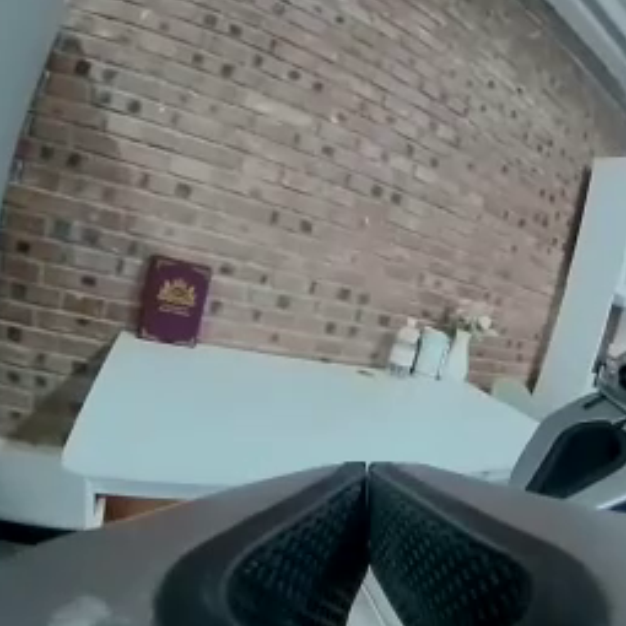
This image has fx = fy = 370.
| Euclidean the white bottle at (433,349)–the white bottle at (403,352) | 4.6 inches |
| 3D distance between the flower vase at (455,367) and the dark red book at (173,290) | 38.3 inches |
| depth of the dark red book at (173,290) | 35.5 inches |
